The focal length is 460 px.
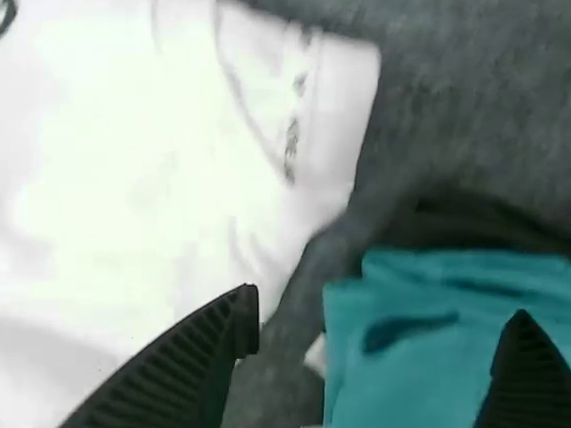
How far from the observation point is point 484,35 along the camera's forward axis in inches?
6.51

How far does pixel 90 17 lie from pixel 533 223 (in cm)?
18.2

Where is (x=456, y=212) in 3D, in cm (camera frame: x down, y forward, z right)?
(0.0, 17.7, 6.6)

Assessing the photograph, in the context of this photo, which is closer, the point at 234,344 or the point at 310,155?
the point at 234,344

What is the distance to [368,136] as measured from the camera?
17.3 centimetres

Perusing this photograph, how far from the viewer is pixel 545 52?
0.550 feet

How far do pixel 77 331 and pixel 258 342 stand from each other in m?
0.106

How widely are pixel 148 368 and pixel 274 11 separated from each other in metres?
0.124

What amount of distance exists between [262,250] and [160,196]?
45 mm

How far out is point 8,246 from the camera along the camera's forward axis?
17.9 cm

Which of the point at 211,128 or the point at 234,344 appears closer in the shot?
the point at 234,344

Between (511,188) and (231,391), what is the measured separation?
146 millimetres

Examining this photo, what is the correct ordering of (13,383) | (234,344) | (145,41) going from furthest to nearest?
(13,383)
(145,41)
(234,344)

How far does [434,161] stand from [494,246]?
0.039m

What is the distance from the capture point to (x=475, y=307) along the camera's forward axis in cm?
15.3

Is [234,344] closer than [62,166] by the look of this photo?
Yes

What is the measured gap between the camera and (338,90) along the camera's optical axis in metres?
0.168

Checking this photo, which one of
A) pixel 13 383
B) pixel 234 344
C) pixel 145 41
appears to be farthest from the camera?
pixel 13 383

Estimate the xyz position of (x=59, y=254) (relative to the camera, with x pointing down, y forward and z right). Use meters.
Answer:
(0.016, 0.181, -0.089)

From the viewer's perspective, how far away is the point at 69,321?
190 mm

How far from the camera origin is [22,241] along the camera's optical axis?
0.179 meters

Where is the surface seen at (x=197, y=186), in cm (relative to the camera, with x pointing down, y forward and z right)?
(-1.0, 17.6, -3.3)

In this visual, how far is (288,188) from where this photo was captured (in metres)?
0.177
